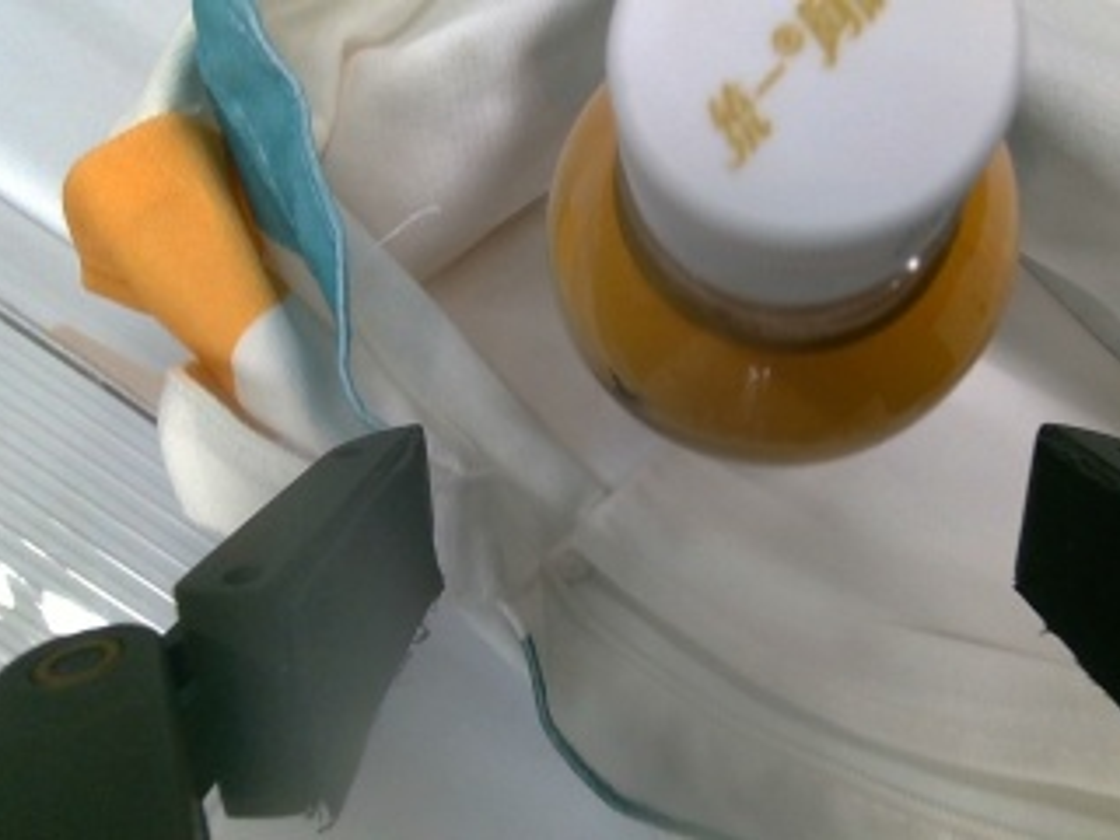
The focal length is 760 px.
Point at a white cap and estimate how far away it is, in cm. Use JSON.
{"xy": [813, 113], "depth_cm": 5.4}
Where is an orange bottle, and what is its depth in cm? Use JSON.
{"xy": [782, 201], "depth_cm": 5.4}
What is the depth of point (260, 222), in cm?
15.0
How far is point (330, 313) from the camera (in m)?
0.150
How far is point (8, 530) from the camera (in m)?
0.224
